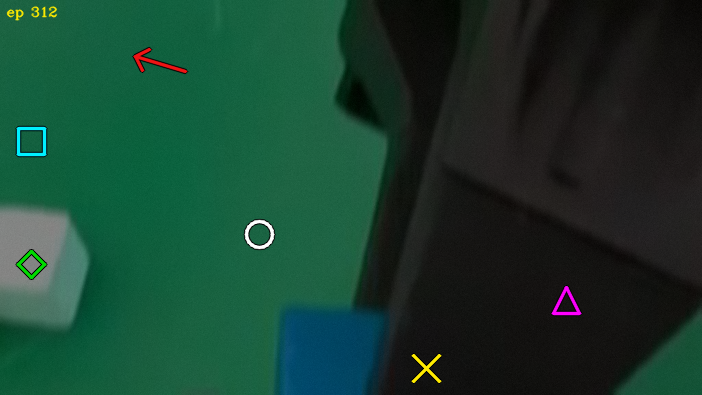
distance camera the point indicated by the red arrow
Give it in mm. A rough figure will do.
372
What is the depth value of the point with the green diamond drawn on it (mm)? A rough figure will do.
283
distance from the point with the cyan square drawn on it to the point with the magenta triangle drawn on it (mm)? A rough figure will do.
307
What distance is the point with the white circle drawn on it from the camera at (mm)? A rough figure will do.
323
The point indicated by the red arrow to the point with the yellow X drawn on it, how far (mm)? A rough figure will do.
315
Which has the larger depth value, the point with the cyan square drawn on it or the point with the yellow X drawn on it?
point with the cyan square drawn on it
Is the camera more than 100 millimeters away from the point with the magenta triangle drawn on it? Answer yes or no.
No
